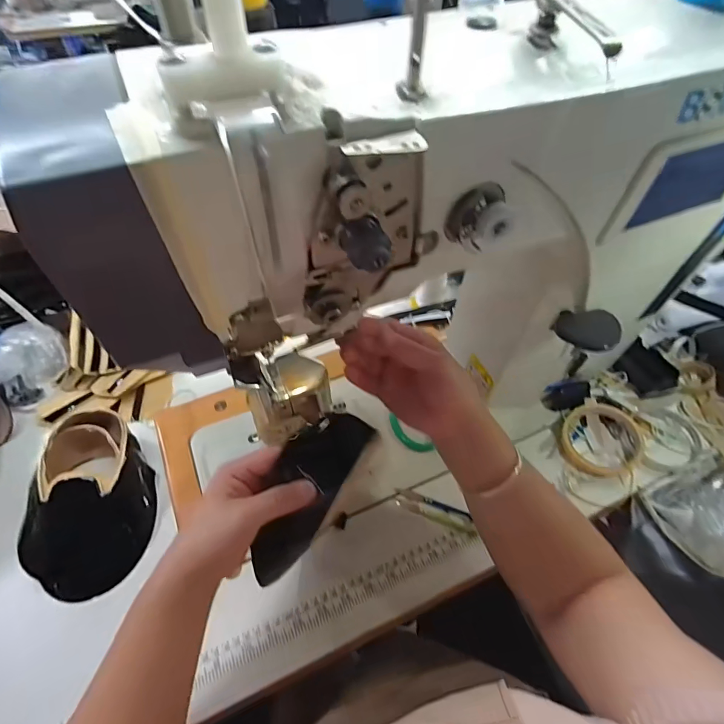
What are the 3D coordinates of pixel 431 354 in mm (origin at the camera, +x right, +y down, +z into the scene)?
(55, -6, 345)

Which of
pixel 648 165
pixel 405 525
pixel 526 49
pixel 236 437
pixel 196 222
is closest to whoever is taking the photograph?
pixel 196 222

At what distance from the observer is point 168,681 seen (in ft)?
0.990

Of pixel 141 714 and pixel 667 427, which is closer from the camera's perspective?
pixel 141 714

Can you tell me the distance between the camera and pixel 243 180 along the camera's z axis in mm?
198

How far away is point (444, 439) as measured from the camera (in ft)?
1.230

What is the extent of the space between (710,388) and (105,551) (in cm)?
77.8

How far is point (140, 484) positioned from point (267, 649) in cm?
23.9

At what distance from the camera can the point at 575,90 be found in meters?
0.224

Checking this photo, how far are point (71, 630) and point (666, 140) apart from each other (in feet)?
2.583

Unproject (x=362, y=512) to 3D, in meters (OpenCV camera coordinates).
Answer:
(0.000, 0.173, 0.497)

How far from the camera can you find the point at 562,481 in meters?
0.511

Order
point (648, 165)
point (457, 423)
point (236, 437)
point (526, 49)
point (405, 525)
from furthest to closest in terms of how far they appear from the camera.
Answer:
1. point (236, 437)
2. point (405, 525)
3. point (457, 423)
4. point (648, 165)
5. point (526, 49)

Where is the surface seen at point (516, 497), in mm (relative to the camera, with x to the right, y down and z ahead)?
(131, 114, 365)

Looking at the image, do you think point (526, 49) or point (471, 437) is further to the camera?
point (471, 437)

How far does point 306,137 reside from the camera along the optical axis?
194mm

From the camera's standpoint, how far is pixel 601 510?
19.49 inches

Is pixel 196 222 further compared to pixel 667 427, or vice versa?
pixel 667 427

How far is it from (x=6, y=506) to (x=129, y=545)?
19.2 cm

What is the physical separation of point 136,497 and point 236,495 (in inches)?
10.20

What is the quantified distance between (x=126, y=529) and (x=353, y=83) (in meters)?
0.504

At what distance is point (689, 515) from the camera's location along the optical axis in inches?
19.72

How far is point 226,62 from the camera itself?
16.5 cm
